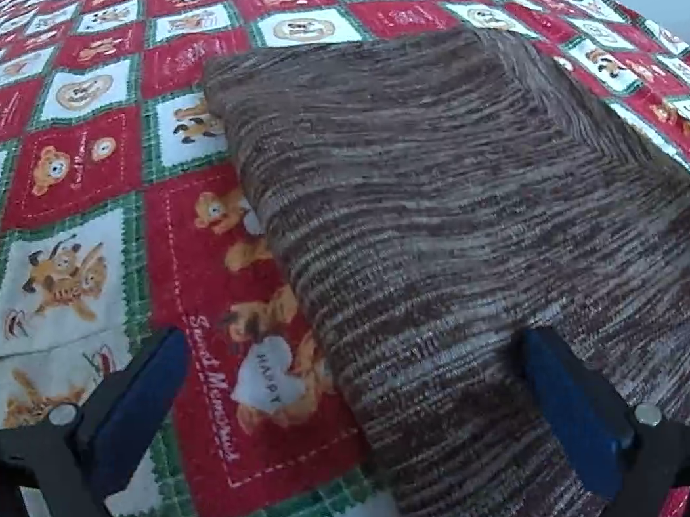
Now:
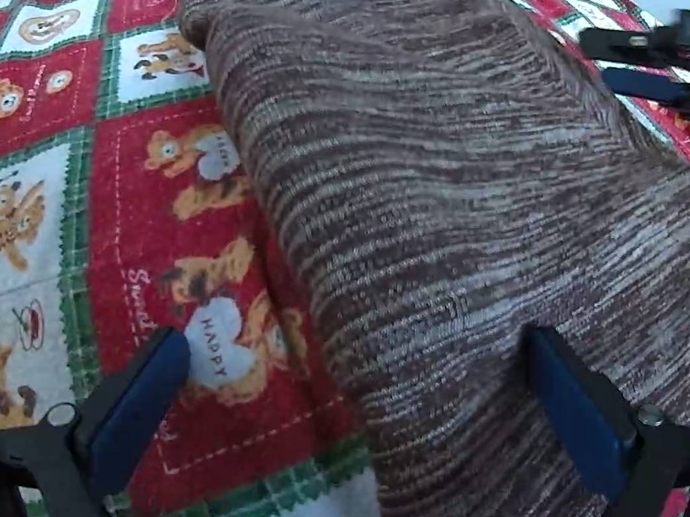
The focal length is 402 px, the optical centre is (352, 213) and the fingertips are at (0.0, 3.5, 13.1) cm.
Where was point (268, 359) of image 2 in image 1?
[317, 386]
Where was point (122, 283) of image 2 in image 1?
[184, 327]
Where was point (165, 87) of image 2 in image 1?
[205, 150]
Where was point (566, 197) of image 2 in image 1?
[550, 236]
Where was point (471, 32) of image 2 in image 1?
[461, 78]
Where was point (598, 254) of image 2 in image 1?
[586, 284]
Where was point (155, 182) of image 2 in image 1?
[206, 239]
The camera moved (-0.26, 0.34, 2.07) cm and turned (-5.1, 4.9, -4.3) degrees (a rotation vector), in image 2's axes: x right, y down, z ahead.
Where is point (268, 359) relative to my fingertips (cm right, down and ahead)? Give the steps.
Same point in image 1: (317, 386)
Lens distortion: too large to triangulate
Depth ~ 11.1 cm
Right of the camera ~ -2.5 cm
Down from the camera ~ 4.3 cm
From the fingertips = (right, down, depth) - fingertips = (-2.5, 4.3, 11.1) - (0.0, 3.5, 13.1) = (-2.5, 0.8, -2.0) cm
Is that point where the fingertips would close? maybe
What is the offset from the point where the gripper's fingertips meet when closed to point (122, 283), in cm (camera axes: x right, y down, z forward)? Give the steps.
Same point in image 1: (184, 327)
Lens distortion: too large to triangulate
Depth ~ 11.6 cm
Right of the camera ~ -7.6 cm
Down from the camera ~ 2.3 cm
From the fingertips = (right, down, depth) - fingertips = (-7.6, 2.3, 11.6) - (0.0, 3.5, 13.1) = (-7.6, -1.2, -1.5) cm
Is that point where the fingertips would close? no
